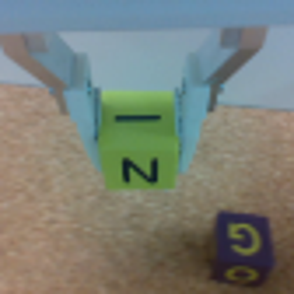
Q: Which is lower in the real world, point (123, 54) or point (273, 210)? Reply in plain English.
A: The one that's lower is point (273, 210).
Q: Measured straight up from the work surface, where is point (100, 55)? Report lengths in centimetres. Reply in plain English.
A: Measured up from the work surface, point (100, 55) is at 4.0 centimetres.
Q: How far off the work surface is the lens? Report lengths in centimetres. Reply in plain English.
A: The lens's height over the work surface is 25.7 centimetres.
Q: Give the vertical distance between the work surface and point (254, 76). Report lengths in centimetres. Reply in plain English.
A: Point (254, 76) is 3.2 centimetres above the work surface.
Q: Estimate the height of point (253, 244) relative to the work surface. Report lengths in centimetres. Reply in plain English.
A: Measured up from the work surface, point (253, 244) is at 3.5 centimetres.
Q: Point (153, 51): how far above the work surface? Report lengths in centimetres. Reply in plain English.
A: Measured up from the work surface, point (153, 51) is at 4.9 centimetres.
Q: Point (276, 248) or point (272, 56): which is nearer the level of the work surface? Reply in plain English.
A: Of point (276, 248) and point (272, 56), point (276, 248) is lower.
